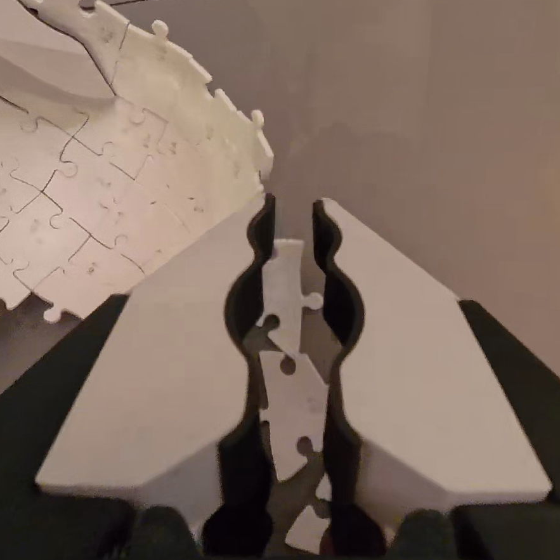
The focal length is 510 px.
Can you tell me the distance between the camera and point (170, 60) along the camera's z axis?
170 millimetres

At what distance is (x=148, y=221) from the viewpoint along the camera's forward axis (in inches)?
7.73

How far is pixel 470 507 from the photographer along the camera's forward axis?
6.4cm

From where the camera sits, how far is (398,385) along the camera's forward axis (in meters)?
0.078

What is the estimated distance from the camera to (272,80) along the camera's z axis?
211 millimetres

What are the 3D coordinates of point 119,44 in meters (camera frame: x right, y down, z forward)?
(-0.054, -0.081, 0.171)

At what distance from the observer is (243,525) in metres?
0.165

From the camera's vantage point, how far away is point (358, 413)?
74mm

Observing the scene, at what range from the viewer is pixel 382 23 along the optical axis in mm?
203

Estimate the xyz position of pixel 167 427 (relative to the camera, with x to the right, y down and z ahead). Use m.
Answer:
(-0.015, 0.020, 0.073)

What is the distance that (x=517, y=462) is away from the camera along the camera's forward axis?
2.67 inches
